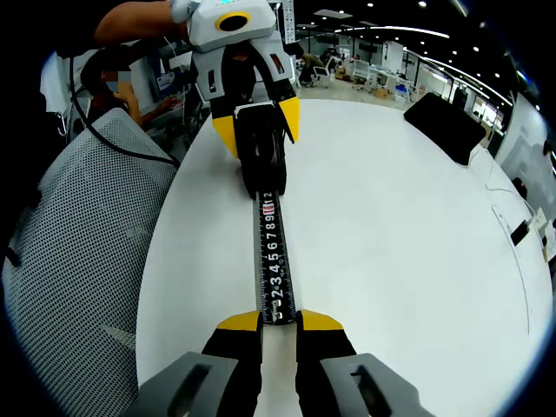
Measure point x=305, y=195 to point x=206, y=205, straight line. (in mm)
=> 115
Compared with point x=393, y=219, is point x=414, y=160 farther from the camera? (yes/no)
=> Yes
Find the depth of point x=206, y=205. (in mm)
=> 203
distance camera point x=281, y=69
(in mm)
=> 137
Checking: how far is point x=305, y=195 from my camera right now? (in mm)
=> 203
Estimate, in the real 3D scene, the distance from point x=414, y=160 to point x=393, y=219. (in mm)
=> 169
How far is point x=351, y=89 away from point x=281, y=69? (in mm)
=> 4104
